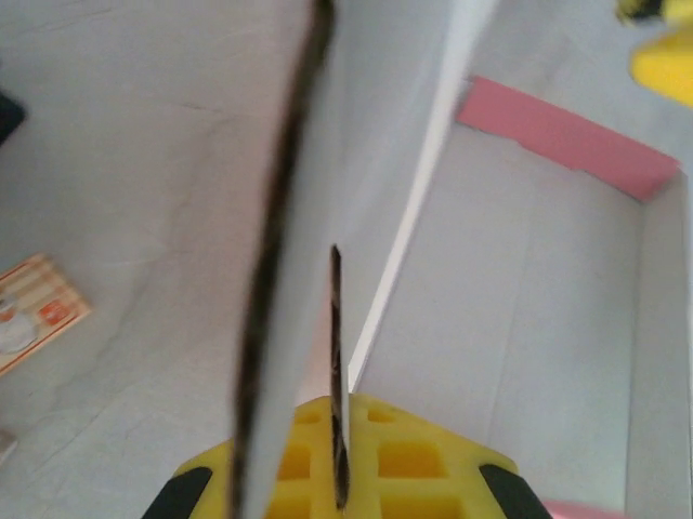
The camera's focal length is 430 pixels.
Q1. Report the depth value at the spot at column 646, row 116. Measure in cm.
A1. 35.1 cm

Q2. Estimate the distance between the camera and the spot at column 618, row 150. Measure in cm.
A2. 27.7 cm

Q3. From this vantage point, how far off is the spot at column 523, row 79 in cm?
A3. 29.2 cm

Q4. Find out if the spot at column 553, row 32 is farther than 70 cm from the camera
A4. Nope

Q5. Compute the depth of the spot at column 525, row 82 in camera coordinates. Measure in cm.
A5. 29.3 cm

